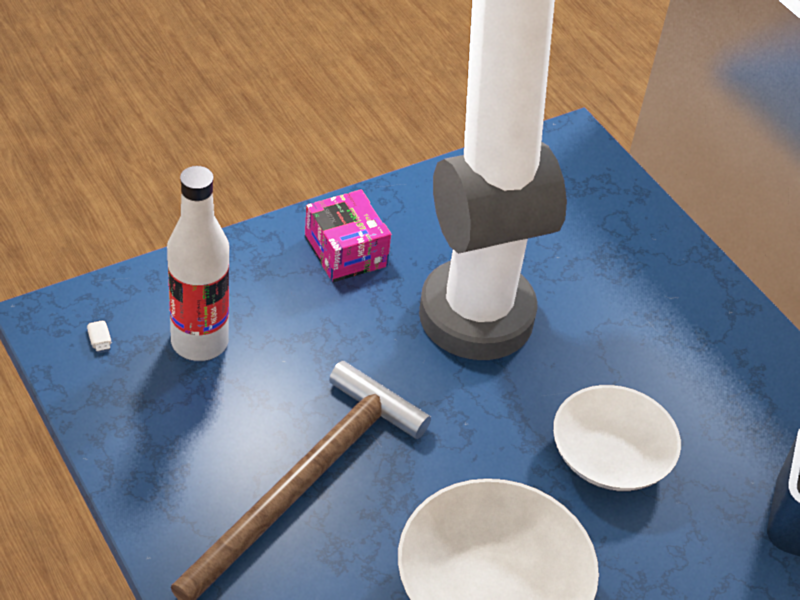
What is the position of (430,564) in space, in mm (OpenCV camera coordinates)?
(28, 246, 1378)

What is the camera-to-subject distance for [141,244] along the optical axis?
2929mm

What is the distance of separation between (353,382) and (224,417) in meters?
0.13

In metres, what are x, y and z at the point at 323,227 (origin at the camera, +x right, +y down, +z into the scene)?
(-0.083, -0.079, 1.607)

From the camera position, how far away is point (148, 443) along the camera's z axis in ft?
4.78

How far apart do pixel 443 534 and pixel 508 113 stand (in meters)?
0.40

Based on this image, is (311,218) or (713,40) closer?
(311,218)

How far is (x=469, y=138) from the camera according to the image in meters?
1.42

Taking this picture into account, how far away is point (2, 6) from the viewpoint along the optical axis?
3399 mm

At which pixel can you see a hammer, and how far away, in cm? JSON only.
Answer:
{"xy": [304, 473], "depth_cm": 141.9}

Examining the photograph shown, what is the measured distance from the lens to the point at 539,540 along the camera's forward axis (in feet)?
4.60

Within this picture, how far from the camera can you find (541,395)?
154.2 centimetres

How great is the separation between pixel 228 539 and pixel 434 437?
0.811 feet

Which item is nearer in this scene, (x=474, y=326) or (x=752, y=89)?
(x=474, y=326)

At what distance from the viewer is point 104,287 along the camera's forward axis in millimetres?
1591

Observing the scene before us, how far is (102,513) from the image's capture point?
4.586 feet

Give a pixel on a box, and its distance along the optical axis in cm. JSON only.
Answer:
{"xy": [347, 235], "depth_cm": 160.2}

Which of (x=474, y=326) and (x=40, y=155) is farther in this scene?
(x=40, y=155)

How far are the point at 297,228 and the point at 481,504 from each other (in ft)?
1.41
